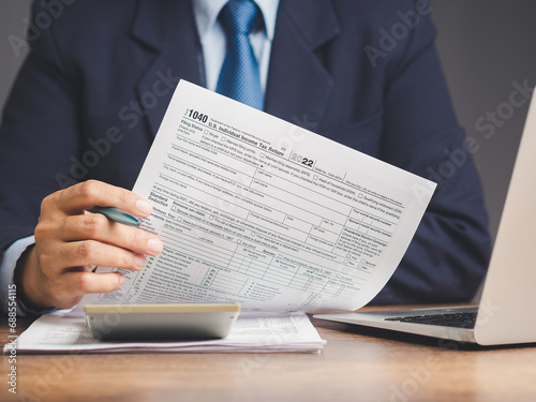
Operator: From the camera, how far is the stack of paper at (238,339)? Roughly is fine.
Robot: approx. 66 cm
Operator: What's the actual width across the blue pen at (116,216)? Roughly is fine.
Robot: approx. 1 cm
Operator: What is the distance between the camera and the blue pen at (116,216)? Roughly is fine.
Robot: approx. 70 cm
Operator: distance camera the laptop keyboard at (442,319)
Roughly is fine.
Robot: approx. 71 cm
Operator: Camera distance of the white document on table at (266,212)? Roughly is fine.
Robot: approx. 70 cm
